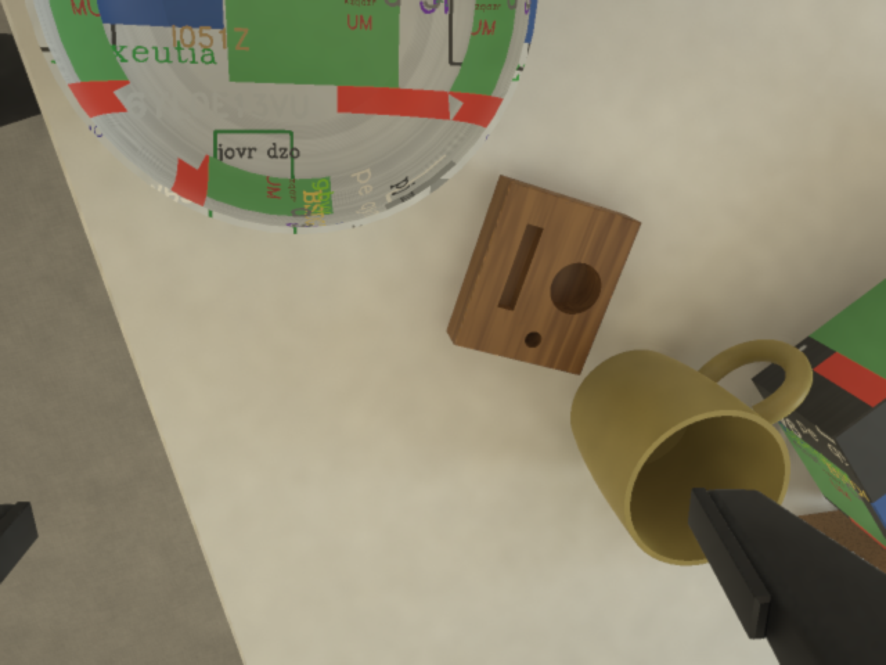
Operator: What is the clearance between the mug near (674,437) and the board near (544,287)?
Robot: 1.0 centimetres
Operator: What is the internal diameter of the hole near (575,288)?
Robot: 2.3 centimetres
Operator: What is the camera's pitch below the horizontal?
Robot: 66°
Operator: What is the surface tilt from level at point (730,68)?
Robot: 0°
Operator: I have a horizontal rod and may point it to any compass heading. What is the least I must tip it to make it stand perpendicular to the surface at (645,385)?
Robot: 2°
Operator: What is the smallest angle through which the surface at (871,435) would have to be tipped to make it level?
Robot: 0°
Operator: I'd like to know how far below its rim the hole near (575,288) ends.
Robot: 1.6 centimetres
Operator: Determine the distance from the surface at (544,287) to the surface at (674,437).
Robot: 11.2 centimetres
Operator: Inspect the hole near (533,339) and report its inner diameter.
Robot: 0.8 centimetres
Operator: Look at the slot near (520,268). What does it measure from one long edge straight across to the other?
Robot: 0.7 centimetres
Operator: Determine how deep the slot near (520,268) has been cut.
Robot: 0.7 centimetres
